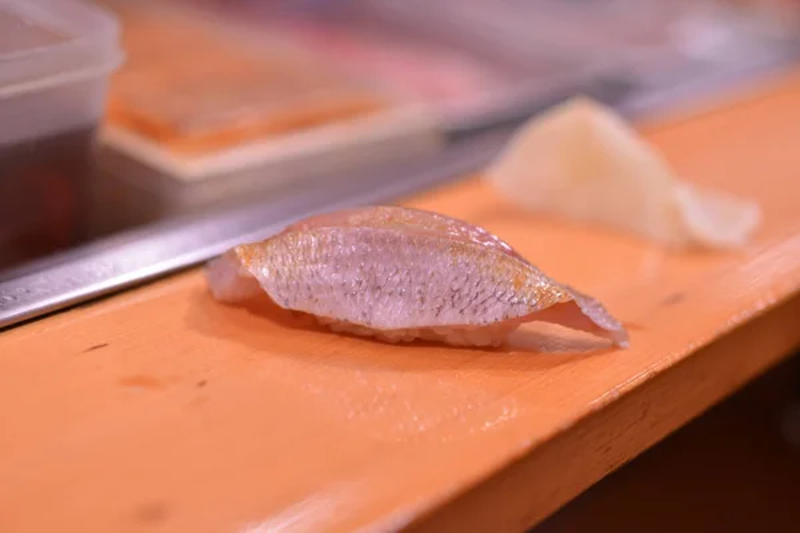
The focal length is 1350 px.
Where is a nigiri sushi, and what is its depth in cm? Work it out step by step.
Location: (406, 277)
Edges: (210, 261), (622, 325)
Size in pixels = √((622 − 210)² + (325 − 261)²) = 417 px
True size ≈ 8.0 cm
Depth = focal length × true size / size in pixels = 1350 × 8.0 / 417 = 25.9 cm
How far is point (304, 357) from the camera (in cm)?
25.3
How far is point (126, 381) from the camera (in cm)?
24.2
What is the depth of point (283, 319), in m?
0.267
